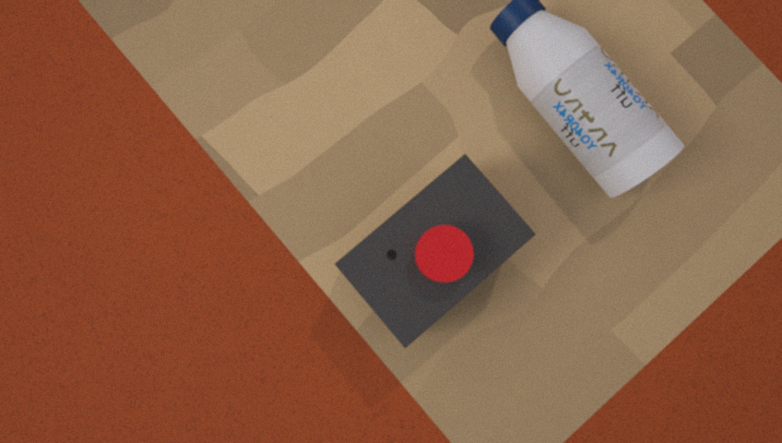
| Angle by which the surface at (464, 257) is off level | 0° |
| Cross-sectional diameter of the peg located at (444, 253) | 1 inch |
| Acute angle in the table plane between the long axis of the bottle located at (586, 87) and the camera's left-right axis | 52° |
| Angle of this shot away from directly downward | 6° |
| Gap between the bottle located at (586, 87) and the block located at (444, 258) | 2 inches |
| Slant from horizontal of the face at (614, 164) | 52° |
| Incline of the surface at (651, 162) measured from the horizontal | 16° |
